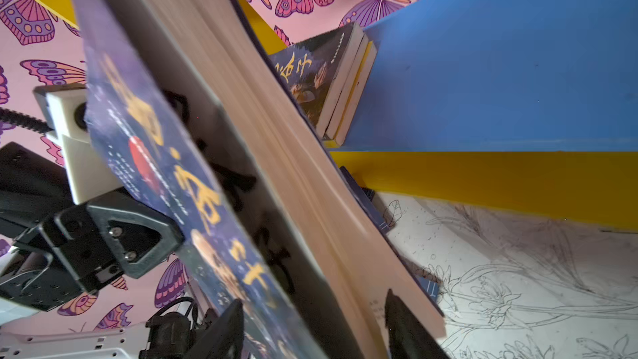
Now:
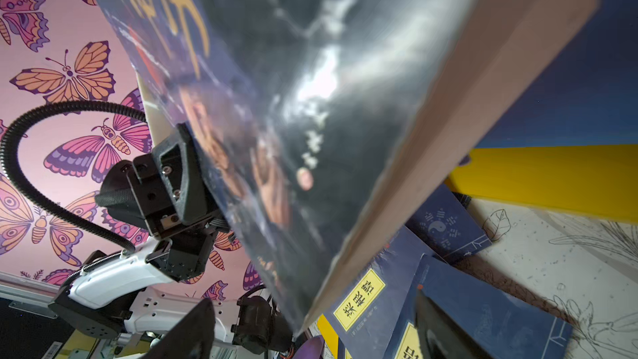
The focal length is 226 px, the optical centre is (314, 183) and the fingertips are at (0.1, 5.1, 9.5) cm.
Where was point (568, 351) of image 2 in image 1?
[437, 304]
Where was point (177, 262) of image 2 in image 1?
[47, 284]
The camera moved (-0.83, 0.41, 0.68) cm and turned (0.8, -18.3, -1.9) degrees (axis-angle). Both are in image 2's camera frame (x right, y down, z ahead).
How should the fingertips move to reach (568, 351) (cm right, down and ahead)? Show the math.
Match in image 1: (437, 304)
Lens distortion: small
Without the rotation = (437, 304) rotated by (-0.8, 18.3, 1.9) degrees = (551, 350)
Shift in x = 551 - 568 = -17 px
Pixels from centre = 551 - 314 = 237 px
Depth = (focal length * move right - pixels from centre * move ahead) / shift = (226 * (-0.83) - 237 * 0.68) / (-17) = (-187.58 - 161.16) / (-17) = -348.74 / (-17) = 20.5 cm
Right of the camera: about 23.2 cm
Down from the camera: about 14.3 cm
From the fingertips = (right, down, depth) - fingertips = (23.2, 14.3, 20.5) - (0.1, 5.1, 9.5) = (23.1, 9.2, 11.0) cm
Between the fingers? no
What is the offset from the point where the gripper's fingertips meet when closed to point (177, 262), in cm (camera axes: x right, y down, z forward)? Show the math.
Match in image 1: (47, 284)
Lens distortion: small
Without the rotation = (47, 284) rotated by (-0.8, 18.3, 1.9) degrees = (173, 257)
Shift in y = 257 - 262 = -5 px, too small to triangulate
Estimated depth: about 28.2 cm
Right of the camera: about -17.1 cm
Down from the camera: about 9.3 cm
From the fingertips = (right, down, depth) - fingertips = (-17.1, 9.3, 28.2) - (0.1, 5.1, 9.5) = (-17.2, 4.2, 18.7) cm
Between the fingers? no
